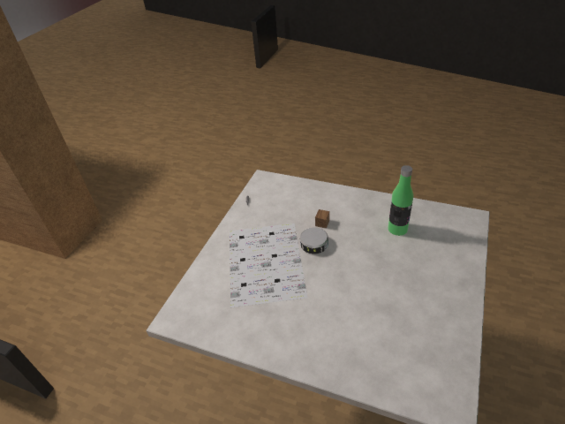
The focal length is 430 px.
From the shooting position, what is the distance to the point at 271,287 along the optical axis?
47.68 inches

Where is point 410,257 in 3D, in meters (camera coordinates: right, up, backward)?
(0.372, -0.132, -1.257)

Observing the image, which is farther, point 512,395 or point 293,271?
point 512,395

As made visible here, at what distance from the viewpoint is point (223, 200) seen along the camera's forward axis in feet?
8.937

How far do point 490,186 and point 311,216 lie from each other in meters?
1.706

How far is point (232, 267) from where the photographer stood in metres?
1.276

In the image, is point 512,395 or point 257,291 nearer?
point 257,291

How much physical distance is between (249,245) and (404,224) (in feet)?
1.553

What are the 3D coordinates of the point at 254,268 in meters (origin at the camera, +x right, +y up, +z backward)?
(-0.081, -0.166, -1.265)

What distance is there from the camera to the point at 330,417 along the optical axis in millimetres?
1698

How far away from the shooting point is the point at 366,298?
116.3 centimetres

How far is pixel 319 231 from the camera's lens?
131.1cm

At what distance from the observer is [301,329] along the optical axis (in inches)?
43.57

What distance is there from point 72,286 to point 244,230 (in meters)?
1.373

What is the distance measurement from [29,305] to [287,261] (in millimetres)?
1637

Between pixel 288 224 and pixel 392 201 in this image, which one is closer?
pixel 392 201

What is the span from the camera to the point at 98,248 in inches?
97.68
